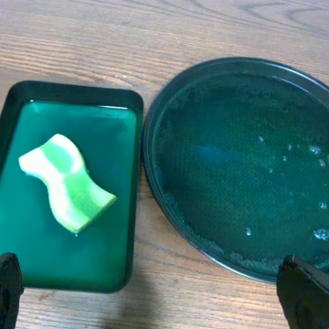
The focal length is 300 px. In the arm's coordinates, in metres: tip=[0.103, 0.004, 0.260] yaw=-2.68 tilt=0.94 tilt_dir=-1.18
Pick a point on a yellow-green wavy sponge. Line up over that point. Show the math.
Yellow-green wavy sponge: pixel (68, 183)
Spot straight below the gripper: (125, 305)
Error right in the image ≈ -0.078 m
Error up in the image ≈ 0.134 m
Image right, in the arm's axes = (cos(yaw), sin(yaw)) = (cos(-2.68), sin(-2.68)) = (-0.895, -0.445)
Image up, in the arm's axes = (-sin(yaw), cos(yaw)) = (0.445, -0.895)
Move = error right × image right + error up × image up = -0.078 × (-0.895, -0.445) + 0.134 × (0.445, -0.895) = (0.129, -0.085) m
New position = tip + move = (0.103, 0.004) + (0.129, -0.085) = (0.232, -0.081) m
Length of the move = √(0.129² + (-0.085)²) = 0.154 m
Already lined up (within 0.02 m)? 0.154 ≥ 0.02, so no
